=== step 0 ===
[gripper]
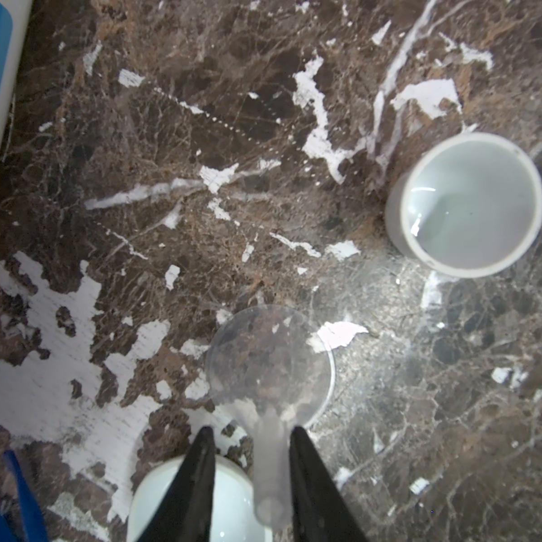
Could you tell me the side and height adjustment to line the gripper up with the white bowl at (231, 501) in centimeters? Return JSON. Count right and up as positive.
{"right_cm": -0.7, "up_cm": -6.2}
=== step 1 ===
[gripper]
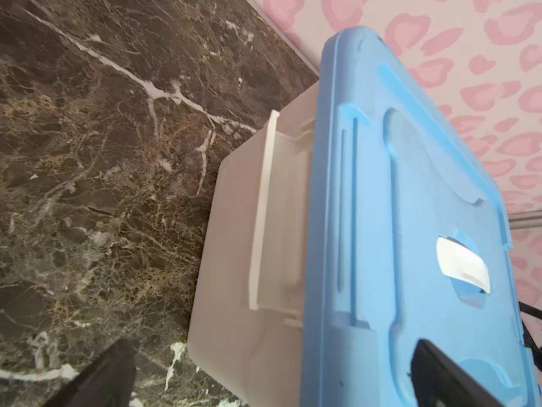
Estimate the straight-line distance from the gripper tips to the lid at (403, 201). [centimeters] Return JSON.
{"answer_cm": 12.5}
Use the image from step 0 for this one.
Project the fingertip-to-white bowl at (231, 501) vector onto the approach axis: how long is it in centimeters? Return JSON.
{"answer_cm": 1.8}
